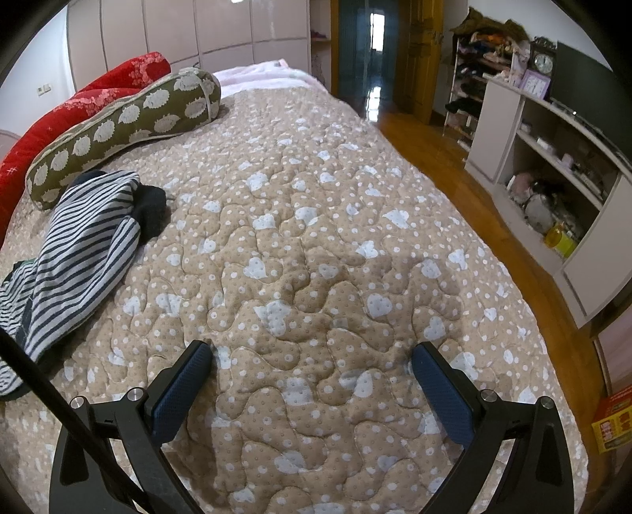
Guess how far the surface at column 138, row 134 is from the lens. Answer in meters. About 0.256 meters.
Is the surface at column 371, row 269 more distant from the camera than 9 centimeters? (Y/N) Y
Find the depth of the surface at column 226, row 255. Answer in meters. 0.127 meters or so.
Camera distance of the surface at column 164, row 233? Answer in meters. The depth is 0.140 meters.
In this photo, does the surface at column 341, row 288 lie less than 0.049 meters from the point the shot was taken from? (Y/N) N
